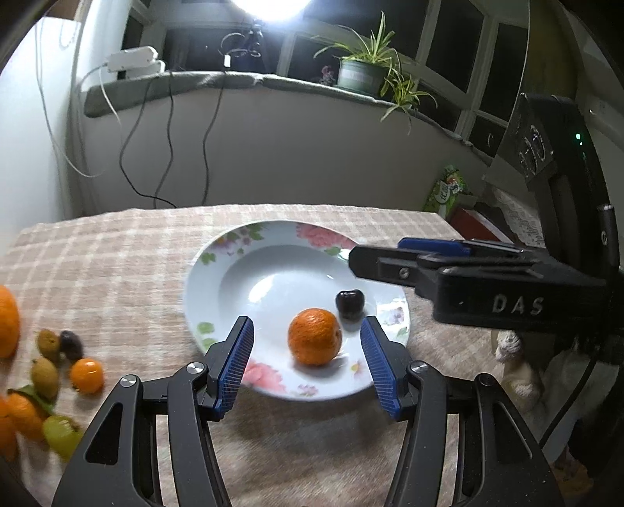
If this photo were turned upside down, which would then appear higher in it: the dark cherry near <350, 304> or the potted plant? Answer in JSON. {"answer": "the dark cherry"}
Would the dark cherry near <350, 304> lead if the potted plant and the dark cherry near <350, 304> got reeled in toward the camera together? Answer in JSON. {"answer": "yes"}
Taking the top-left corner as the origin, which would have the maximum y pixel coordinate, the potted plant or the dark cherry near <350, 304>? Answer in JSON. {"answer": "the dark cherry"}
